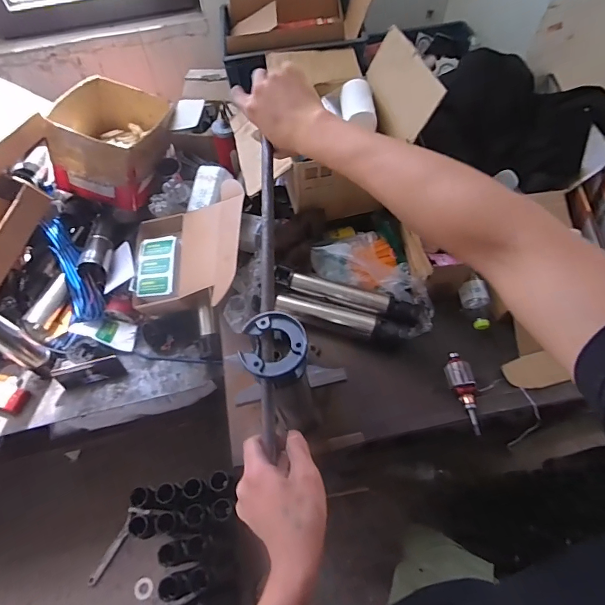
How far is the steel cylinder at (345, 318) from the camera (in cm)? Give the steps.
Edge pixels: (275, 303), (398, 335)
True size: about 29.7 cm
Size in the image = sqrt((398 - 275)^2 + (335 - 303)^2) = 127 px
Focal length: about 400 px
Distance from the camera = focal length * true size / size in the image = 400 * 29.7 / 127 = 93.5 cm
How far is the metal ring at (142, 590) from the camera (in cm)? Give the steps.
Edge pixels: (143, 577), (143, 600)
True size: about 7.9 cm
Size in the image = 600 - 577 = 23 px
Distance from the camera = focal length * true size / size in the image = 400 * 7.9 / 23 = 137.4 cm
